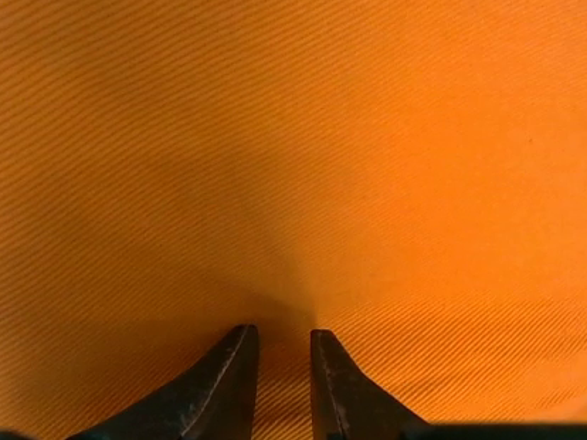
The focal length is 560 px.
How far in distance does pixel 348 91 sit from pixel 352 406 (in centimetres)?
8.7

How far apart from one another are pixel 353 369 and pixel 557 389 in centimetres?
14.2

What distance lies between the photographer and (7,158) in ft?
0.40

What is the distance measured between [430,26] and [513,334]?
0.11 metres

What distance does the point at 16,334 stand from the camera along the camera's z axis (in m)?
0.13

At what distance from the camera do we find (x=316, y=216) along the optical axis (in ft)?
0.51

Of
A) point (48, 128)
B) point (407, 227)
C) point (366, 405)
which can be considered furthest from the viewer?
point (407, 227)

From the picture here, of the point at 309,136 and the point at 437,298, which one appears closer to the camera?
the point at 309,136

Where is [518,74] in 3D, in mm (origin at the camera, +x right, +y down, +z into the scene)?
(67, -43, 169)

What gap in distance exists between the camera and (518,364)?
19.8cm

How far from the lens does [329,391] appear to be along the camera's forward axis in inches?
3.74

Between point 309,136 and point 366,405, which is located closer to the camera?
point 366,405

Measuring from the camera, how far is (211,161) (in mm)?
138

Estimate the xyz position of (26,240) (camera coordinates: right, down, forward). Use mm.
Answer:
(-61, 5, 126)

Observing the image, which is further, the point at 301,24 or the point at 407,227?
the point at 407,227

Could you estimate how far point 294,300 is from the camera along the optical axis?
0.16 m

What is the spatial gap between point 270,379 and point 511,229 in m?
0.10

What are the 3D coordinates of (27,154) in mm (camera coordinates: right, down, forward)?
(-57, -14, 122)

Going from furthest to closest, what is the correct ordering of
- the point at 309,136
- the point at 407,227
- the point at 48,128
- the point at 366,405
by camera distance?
the point at 407,227
the point at 309,136
the point at 48,128
the point at 366,405

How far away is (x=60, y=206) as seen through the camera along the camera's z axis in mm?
127

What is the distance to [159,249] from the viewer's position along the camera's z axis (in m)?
0.14

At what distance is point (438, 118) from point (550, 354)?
0.11 m

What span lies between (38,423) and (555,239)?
176mm
